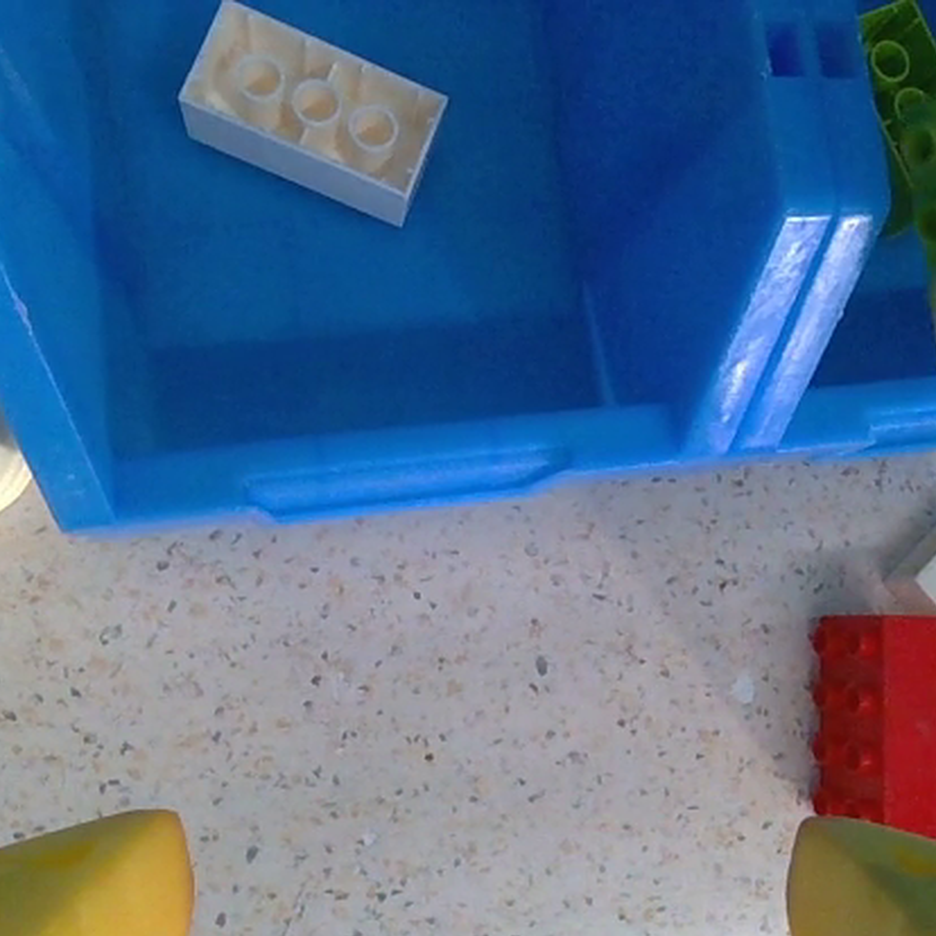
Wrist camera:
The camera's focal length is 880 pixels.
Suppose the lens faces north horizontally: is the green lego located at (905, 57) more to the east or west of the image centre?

East

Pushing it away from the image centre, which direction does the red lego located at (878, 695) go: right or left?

Right

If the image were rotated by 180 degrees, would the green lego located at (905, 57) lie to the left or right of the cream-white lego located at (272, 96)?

Left

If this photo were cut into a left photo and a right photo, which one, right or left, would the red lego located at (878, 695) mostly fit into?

Right

